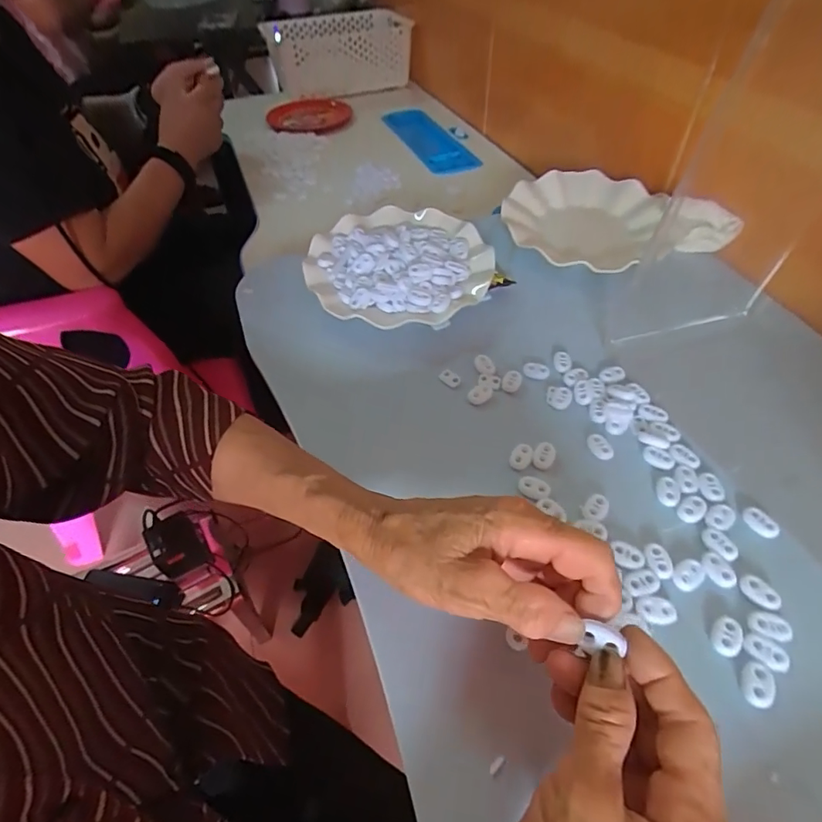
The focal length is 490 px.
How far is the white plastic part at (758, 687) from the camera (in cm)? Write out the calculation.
Endpoints: (757, 661), (757, 708)
Physical size ~ 2.5 cm
Size in the image = 708 - 661 = 47 px
Depth = focal length * physical size / size in the image = 490 * 2.5 / 47 = 26.1 cm
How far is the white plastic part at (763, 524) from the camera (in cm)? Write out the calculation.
Endpoints: (744, 508), (776, 537)
Physical size ~ 2.8 cm
Size in the image = sqrt((776 - 744)**2 + (537 - 508)**2) = 43 px
Depth = focal length * physical size / size in the image = 490 * 2.8 / 43 = 31.9 cm
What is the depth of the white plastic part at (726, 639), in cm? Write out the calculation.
Endpoints: (727, 616), (727, 657)
Physical size ~ 2.4 cm
Size in the image = 657 - 616 = 41 px
Depth = focal length * physical size / size in the image = 490 * 2.4 / 41 = 28.7 cm
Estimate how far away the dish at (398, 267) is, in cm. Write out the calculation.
Endpoints: (302, 265), (495, 265)
Physical size ~ 18.8 cm
Size in the image = 495 - 302 = 193 px
Depth = focal length * physical size / size in the image = 490 * 18.8 / 193 = 47.7 cm
